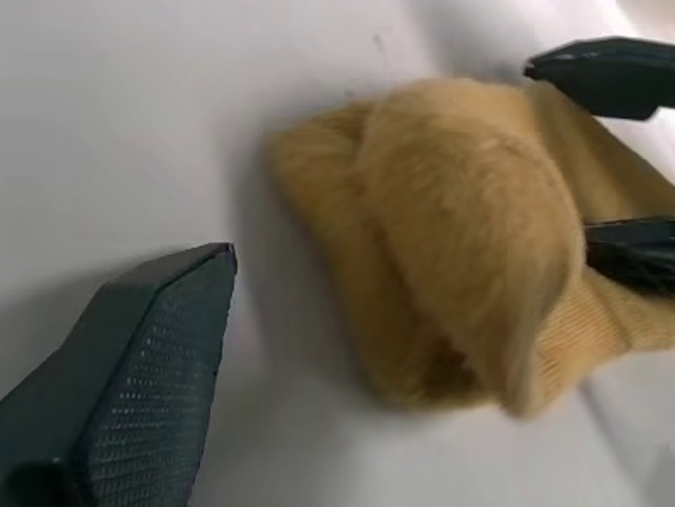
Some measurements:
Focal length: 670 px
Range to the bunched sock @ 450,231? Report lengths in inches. Maybe 4.2 inches.
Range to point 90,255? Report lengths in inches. Maybe 3.8 inches.
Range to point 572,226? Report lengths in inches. Maybe 4.3 inches.
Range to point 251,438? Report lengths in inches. Maybe 3.9 inches.
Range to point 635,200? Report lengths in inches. Maybe 7.9 inches.
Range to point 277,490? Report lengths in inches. Maybe 3.9 inches.
